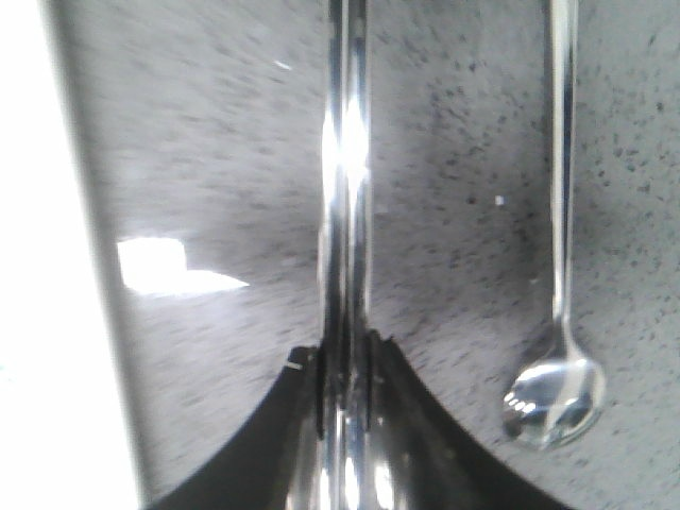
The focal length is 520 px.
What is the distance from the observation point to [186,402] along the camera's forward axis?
0.183 m

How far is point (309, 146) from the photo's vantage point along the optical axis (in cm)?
16.8

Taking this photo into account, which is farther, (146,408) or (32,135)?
(146,408)

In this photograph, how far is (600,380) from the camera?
19.1 cm

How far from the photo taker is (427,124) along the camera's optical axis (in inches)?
6.65

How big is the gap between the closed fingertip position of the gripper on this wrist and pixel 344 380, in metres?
0.007

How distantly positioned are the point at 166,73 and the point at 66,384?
0.108 meters

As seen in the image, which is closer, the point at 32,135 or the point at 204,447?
the point at 32,135

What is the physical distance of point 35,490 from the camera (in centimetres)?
18.5

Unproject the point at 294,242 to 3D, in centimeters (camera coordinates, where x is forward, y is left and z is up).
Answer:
(17.4, 1.4, 0.0)

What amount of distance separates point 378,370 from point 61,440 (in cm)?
13.9

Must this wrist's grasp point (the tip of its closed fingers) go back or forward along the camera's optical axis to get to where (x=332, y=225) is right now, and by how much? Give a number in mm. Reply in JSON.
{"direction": "forward", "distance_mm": 47}

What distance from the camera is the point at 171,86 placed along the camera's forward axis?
0.530 ft

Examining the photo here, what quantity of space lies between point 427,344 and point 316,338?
3.9 centimetres

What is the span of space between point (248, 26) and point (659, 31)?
12.9 centimetres

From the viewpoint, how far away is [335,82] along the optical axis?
0.164 metres

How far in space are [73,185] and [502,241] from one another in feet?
0.459

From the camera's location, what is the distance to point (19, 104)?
159mm

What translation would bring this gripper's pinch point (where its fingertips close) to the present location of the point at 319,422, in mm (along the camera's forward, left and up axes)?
(-12, 6, -4)

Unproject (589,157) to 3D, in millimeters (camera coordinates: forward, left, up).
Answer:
(175, -84, 28)

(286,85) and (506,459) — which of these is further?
(506,459)

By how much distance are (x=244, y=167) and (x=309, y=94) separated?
0.031 meters

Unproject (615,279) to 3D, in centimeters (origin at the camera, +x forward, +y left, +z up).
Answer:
(18.4, -9.7, -1.3)

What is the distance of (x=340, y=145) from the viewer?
16.3cm

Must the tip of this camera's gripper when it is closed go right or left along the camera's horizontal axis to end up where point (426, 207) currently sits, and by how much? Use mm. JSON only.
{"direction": "right", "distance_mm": 27}
